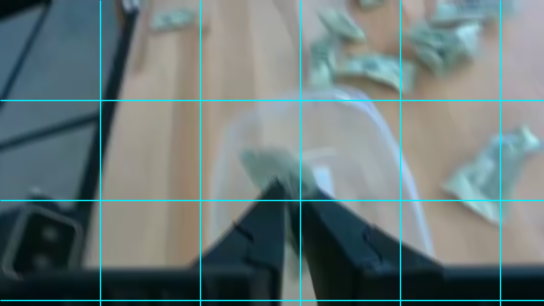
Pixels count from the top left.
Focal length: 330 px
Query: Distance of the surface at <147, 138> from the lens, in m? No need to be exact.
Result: It's 0.3 m away.
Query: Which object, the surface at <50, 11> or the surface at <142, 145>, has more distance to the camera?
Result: The surface at <50, 11> lies farther out.
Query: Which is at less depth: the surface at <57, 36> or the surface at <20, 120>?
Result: The closer one is the surface at <20, 120>.
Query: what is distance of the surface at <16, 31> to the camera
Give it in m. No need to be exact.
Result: I'd say 2.6 m.
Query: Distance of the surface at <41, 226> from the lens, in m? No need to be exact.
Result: That's 0.2 m.
